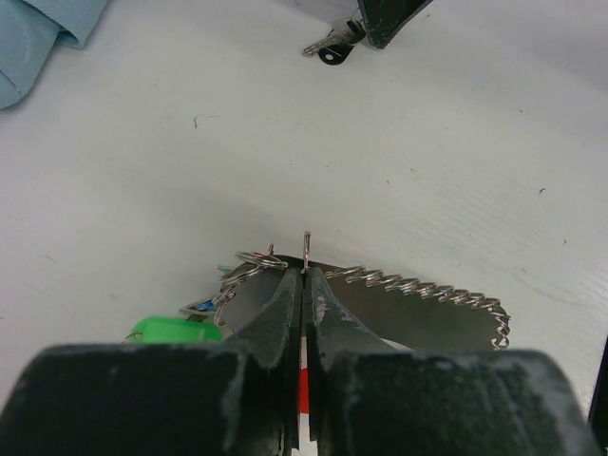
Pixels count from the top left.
Depth to the surface at [373, 340], please. Answer in cm.
Answer:
7.9
Would the surface at [182, 89] be more than 10 cm from the camera in this shot? (yes/no)
Answer:
yes
Q: distance between the surface at [403, 75] and the surface at [309, 84] (cm)?
Answer:
7.3
Find the depth of the surface at [309, 84]. Answer in cm.
Answer:
26.8
